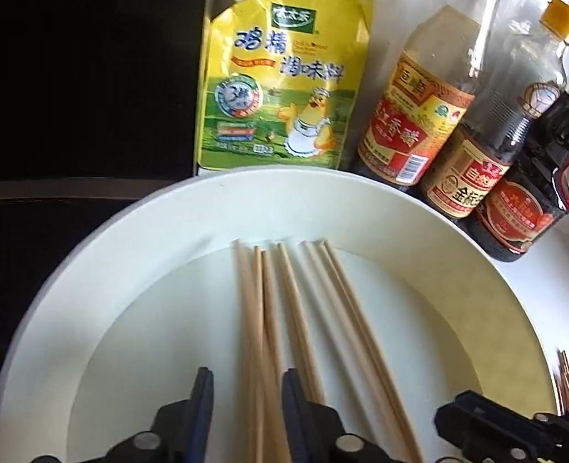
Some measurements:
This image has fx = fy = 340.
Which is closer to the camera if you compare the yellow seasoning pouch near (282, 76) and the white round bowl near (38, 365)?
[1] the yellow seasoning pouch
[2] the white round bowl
2
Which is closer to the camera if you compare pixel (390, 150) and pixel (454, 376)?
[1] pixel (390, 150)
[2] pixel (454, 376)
2
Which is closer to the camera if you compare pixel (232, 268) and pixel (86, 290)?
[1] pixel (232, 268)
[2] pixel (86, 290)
2
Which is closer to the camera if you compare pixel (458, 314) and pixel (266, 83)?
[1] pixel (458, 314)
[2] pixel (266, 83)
1
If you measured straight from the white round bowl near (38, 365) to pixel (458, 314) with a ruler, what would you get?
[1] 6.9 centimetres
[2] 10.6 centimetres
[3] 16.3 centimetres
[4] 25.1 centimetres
4
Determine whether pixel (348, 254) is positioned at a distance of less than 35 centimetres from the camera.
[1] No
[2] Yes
2
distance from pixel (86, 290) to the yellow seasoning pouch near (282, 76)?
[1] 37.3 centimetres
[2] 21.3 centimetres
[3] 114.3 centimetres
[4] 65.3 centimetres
2
